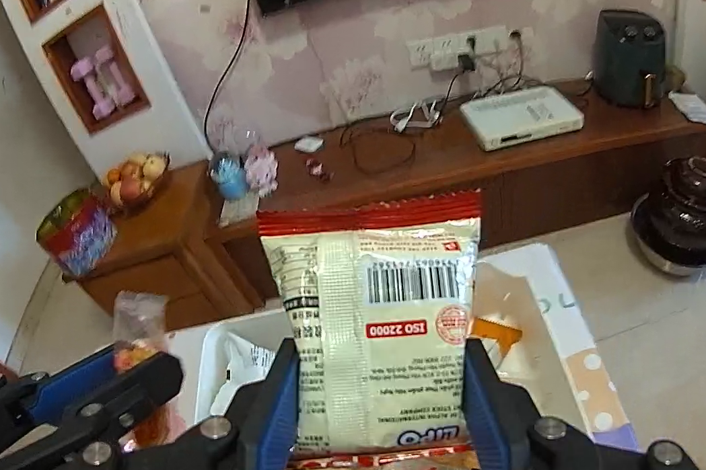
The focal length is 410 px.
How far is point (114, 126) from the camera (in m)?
1.108
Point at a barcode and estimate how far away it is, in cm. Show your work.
Position in the image: (388, 281)
Endpoints: (365, 284), (458, 279)
Apparent size = sqrt((458 - 365)**2 + (284 - 279)**2) = 93 px
Physical size ~ 2.7 cm
Depth = focal length * physical size / apparent size = 410 * 2.7 / 93 = 11.9 cm
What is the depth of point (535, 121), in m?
1.080
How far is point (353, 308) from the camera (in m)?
0.115
